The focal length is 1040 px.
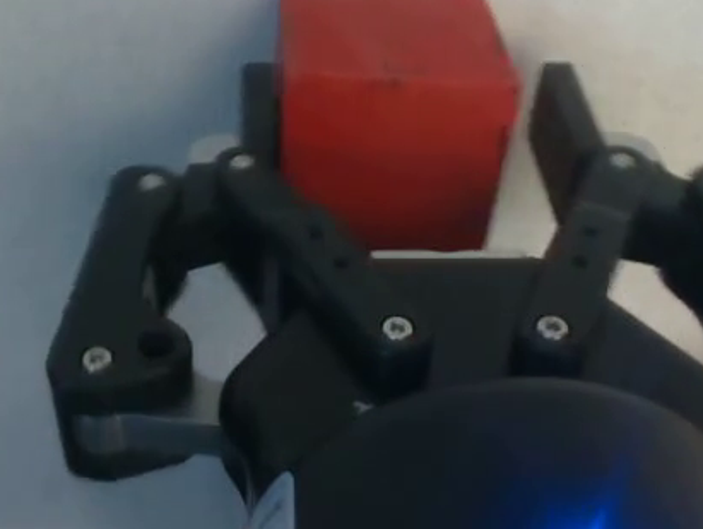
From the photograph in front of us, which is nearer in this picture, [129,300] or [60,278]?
[129,300]

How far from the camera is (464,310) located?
0.151 meters

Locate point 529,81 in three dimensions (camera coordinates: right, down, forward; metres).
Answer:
(0.044, -0.046, 0.264)

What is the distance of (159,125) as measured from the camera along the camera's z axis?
26.6cm

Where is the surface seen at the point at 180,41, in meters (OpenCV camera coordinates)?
(-0.042, -0.054, 0.252)

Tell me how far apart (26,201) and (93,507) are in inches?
5.13

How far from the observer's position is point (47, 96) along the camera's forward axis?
259mm

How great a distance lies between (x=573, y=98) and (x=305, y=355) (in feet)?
0.341

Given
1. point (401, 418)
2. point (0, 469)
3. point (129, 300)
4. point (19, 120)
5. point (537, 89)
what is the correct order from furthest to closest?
1. point (0, 469)
2. point (19, 120)
3. point (537, 89)
4. point (129, 300)
5. point (401, 418)

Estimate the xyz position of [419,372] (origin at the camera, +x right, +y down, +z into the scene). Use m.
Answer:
(0.009, 0.014, 0.139)

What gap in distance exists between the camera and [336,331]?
0.480 ft

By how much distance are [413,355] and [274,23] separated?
13.6 centimetres

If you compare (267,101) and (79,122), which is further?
(79,122)

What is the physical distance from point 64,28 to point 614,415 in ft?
0.581

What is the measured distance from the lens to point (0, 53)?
251 millimetres

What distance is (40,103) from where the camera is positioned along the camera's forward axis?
0.260 m

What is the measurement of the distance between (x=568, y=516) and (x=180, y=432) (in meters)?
0.062

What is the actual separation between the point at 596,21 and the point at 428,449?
0.168 m

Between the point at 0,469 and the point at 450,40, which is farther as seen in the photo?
the point at 0,469

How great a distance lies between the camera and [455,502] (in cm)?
11.0

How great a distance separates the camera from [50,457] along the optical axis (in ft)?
1.122

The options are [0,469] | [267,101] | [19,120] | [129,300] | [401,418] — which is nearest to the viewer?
[401,418]

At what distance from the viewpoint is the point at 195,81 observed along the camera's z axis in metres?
0.259
